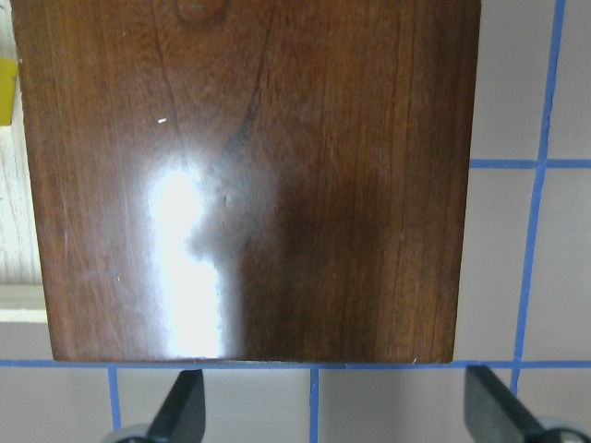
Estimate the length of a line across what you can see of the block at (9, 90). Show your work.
Actual size ≈ 5.0 cm
Edge pixels: (9, 58), (9, 125)
Size in the image = 125 - 58 = 67 px
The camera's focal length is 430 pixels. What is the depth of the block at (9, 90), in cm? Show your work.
Distance from the camera = focal length × actual size / size in the image = 430 × 5.0 / 67 = 32.1 cm
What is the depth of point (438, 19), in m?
0.235
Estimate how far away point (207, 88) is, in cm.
24.2
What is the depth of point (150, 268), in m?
0.263
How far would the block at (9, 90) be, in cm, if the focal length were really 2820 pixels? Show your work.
Distance from the camera = focal length × actual size / size in the image = 2820 × 5.0 / 67 = 210.4 cm
